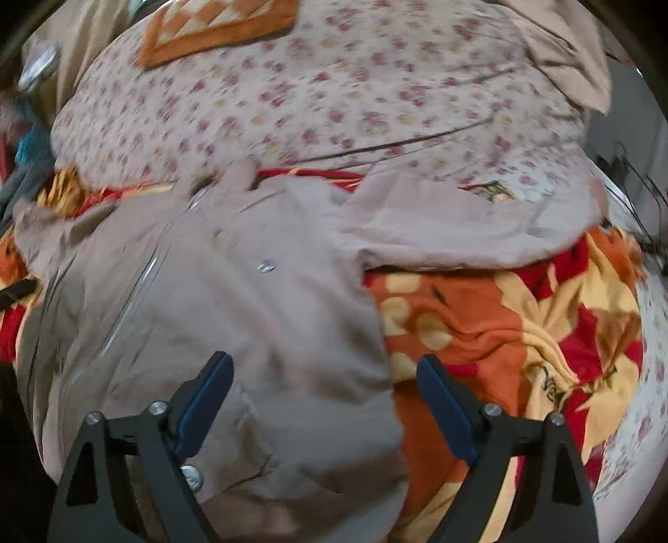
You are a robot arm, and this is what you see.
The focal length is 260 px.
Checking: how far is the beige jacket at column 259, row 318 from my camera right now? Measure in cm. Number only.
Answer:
18.6
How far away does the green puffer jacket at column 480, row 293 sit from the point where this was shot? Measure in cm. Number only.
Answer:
no green puffer jacket in this image
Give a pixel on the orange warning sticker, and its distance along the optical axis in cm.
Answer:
no orange warning sticker in view
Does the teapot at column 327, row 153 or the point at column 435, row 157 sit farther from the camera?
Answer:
not visible
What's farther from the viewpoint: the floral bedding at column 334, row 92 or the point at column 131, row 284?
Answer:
floral bedding at column 334, row 92
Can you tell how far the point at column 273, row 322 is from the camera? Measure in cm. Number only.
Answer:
18.3
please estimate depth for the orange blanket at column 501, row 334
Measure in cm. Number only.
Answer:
17.1
